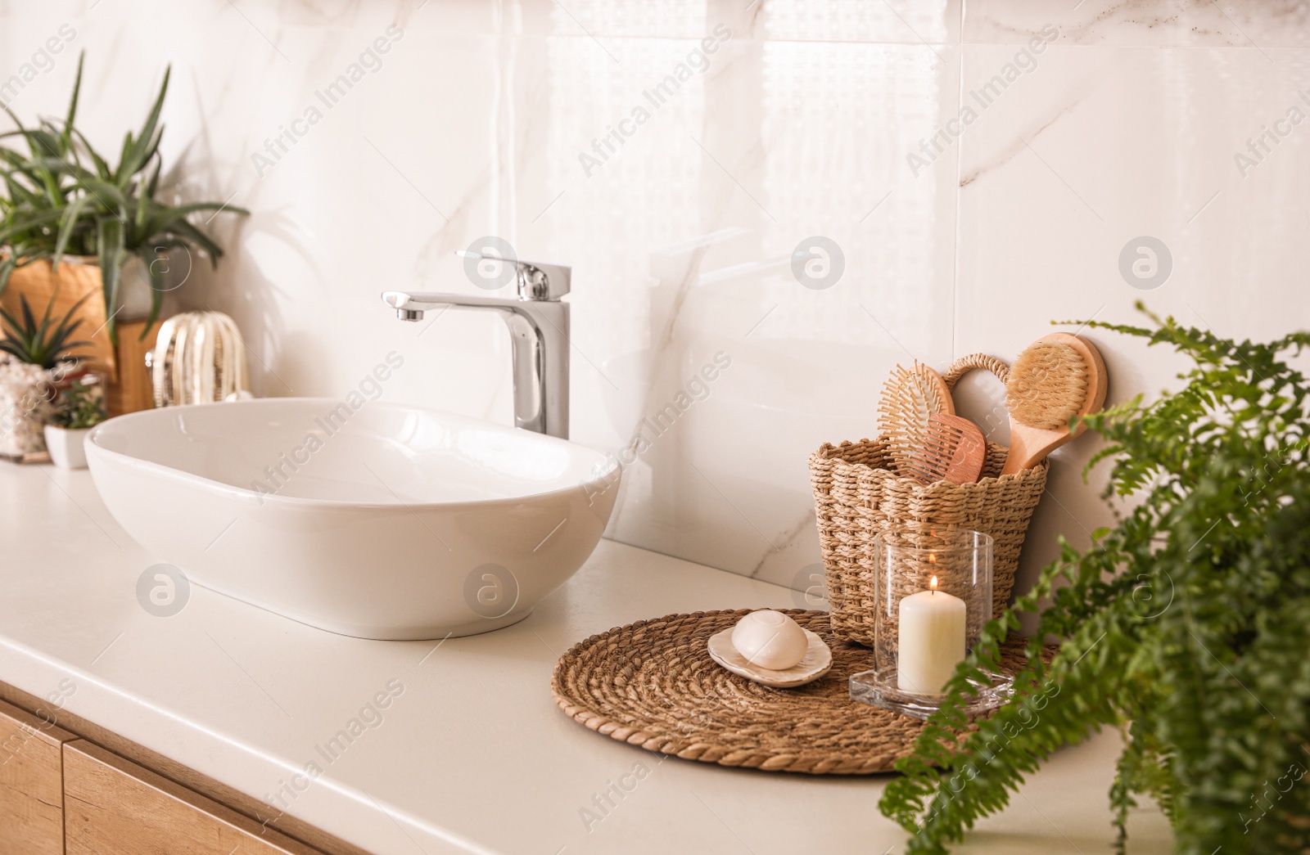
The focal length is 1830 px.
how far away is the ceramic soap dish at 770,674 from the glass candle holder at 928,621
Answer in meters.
Approximately 0.14 metres
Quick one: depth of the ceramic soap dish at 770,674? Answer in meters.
Approximately 1.38 metres
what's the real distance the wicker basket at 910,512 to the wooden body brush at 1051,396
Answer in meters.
Approximately 0.15 metres
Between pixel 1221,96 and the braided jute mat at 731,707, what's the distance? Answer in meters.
Approximately 0.57 metres
